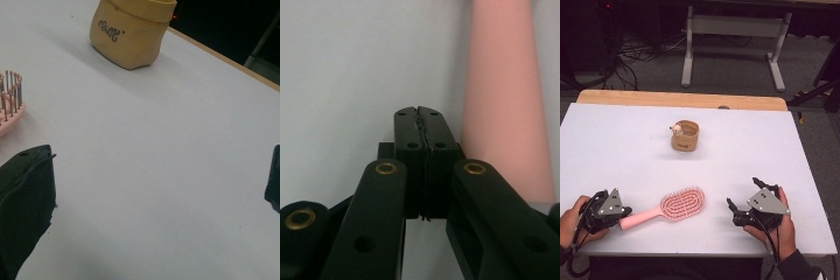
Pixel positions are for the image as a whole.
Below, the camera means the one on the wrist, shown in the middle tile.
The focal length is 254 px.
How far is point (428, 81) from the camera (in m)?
0.119
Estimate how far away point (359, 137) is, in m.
0.117
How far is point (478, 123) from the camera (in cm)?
9.2
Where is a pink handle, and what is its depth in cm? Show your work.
Position in the image: (504, 105)
Edge pixels: (465, 107), (541, 98)
Apparent size = √((541 - 465)² + (107 - 98)²) = 77 px
Actual size ≈ 2.7 cm
Depth = focal length × actual size / apparent size = 254 × 2.7 / 77 = 8.9 cm
